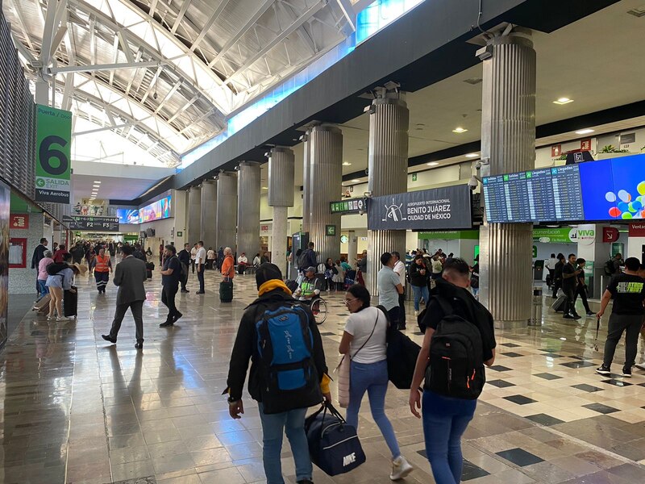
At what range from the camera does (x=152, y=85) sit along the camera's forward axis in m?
30.0

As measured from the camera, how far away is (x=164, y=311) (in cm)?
1165

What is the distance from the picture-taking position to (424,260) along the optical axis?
1316 centimetres

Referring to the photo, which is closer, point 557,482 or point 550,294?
point 557,482

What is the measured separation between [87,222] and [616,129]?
3989 centimetres

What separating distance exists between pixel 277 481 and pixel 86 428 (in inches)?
92.2

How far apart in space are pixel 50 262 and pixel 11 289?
5.45 metres

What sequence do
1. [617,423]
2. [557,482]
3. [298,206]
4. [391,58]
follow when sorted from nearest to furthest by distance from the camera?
1. [557,482]
2. [617,423]
3. [391,58]
4. [298,206]

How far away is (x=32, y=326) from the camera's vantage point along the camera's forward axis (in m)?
9.34

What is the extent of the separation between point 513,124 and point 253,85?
17.4 metres

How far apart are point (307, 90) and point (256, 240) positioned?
37.3 ft

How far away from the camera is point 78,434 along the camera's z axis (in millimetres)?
4109

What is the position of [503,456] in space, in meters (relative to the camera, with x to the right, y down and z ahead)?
(1.41, 1.67, 3.80)

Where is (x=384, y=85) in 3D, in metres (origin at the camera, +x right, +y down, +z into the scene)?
(1.71, -4.35, 13.49)

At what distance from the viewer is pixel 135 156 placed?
48.3 m

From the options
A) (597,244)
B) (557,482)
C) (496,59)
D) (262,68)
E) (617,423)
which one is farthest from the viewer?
(262,68)

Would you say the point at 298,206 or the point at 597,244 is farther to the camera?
the point at 298,206

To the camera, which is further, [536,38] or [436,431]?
[536,38]

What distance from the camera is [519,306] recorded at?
384 inches

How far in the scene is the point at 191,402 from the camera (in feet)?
16.5

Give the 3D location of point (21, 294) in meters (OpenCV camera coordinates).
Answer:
(-9.17, 1.58, 14.80)

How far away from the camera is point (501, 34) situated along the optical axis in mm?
9641

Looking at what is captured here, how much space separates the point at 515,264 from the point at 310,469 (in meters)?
7.87
